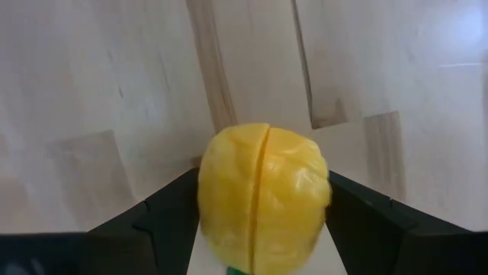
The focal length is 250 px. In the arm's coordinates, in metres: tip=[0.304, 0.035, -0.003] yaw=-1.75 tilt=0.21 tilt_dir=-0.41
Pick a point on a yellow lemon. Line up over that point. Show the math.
Yellow lemon: at (262, 199)
Going straight down, the gripper lands at: (266, 179)
Error right in the image: about -0.006 m
Error up in the image: about 0.004 m
Image right, in the arm's axes = (cos(yaw), sin(yaw)) = (cos(-1.75), sin(-1.75)) = (-0.178, -0.984)
Image up, in the arm's axes = (-sin(yaw), cos(yaw)) = (0.984, -0.178)
Move = error right * image right + error up * image up = -0.006 * (-0.178, -0.984) + 0.004 * (0.984, -0.178) = (0.005, 0.005) m
Target = tip + move = (0.304, 0.035) + (0.005, 0.005) = (0.309, 0.040) m
Length of the move = sqrt(0.005^2 + 0.005^2) = 0.007 m
Lined up before moving (within 0.02 m)? 0.007 < 0.02, so yes
